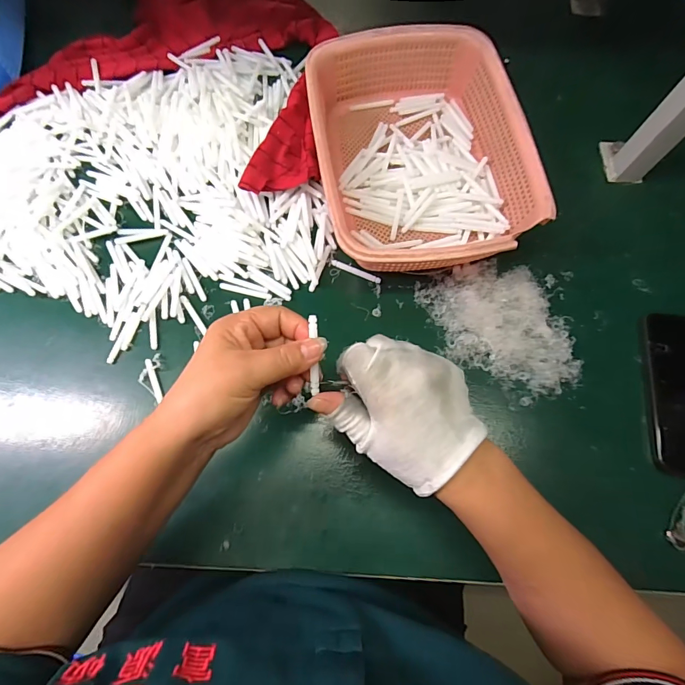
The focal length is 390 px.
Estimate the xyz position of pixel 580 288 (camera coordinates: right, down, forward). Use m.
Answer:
(0.264, -0.060, 0.434)

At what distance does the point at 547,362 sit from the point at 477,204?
19.0cm

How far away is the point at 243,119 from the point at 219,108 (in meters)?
0.035

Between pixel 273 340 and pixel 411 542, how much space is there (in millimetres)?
217

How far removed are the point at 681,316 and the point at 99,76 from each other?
0.742 m

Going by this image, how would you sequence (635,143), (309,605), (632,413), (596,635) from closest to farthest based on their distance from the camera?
(309,605) → (596,635) → (632,413) → (635,143)

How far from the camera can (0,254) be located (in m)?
0.441

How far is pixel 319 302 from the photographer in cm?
43.2

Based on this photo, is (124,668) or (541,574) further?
(541,574)

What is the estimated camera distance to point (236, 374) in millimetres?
260

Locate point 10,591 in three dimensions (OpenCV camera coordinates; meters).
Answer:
(-0.207, 0.156, 0.246)

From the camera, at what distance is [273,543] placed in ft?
1.174

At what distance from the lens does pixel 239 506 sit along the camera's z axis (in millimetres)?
368

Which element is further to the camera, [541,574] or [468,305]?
[468,305]

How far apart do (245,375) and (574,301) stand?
36.7 cm

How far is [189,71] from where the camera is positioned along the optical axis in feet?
1.691

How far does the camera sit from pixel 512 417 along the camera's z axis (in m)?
0.391

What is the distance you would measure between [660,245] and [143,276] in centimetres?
58.1

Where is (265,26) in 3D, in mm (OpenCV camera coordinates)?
(-105, -430, 535)

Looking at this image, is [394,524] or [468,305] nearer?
[394,524]

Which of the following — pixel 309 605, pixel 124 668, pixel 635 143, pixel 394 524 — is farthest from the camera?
pixel 635 143

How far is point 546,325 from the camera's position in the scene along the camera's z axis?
40.4cm

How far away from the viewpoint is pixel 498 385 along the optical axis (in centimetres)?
39.9
